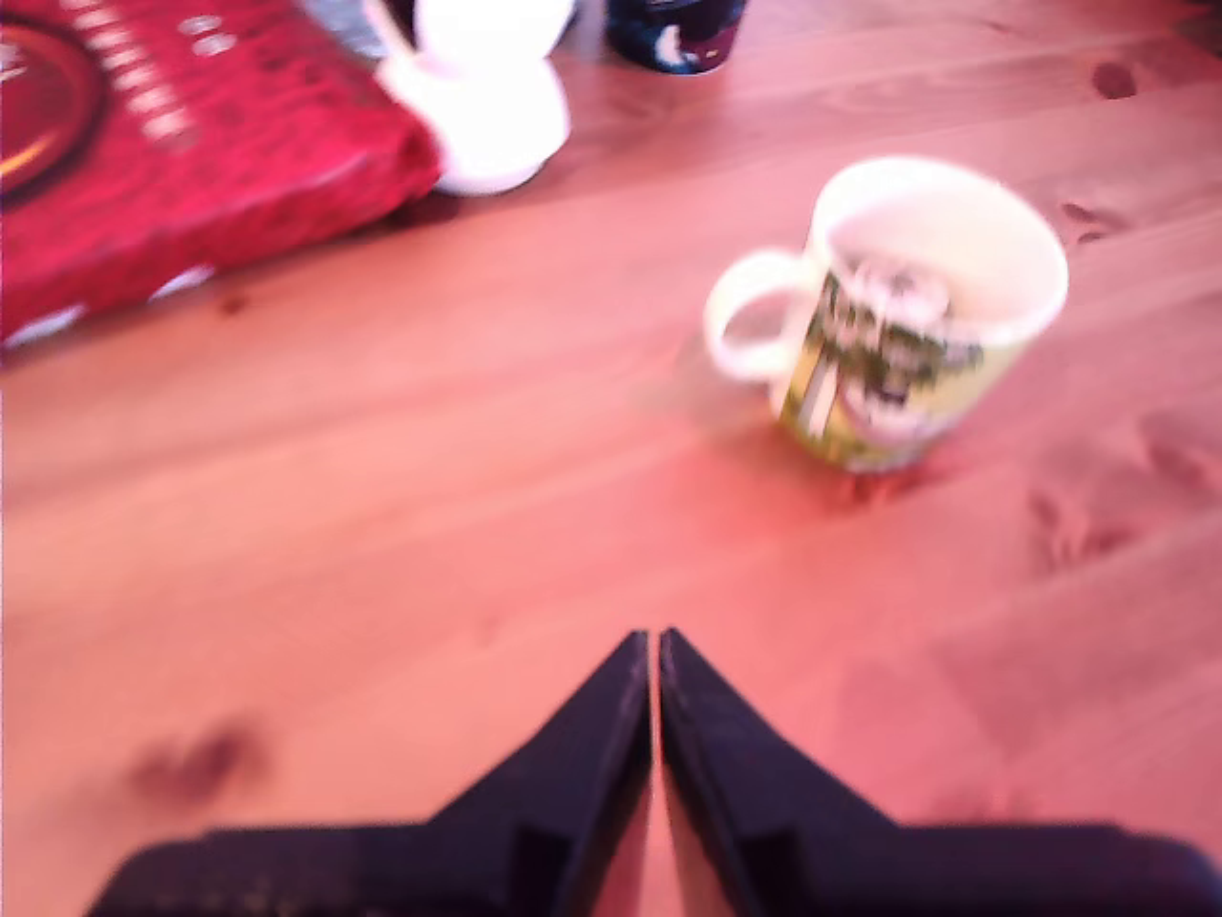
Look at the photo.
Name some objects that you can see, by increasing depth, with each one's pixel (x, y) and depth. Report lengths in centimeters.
red box: [147, 146]; 29.9 cm
white printed mug: [917, 283]; 32.0 cm
white ceramic figurine: [478, 73]; 33.4 cm

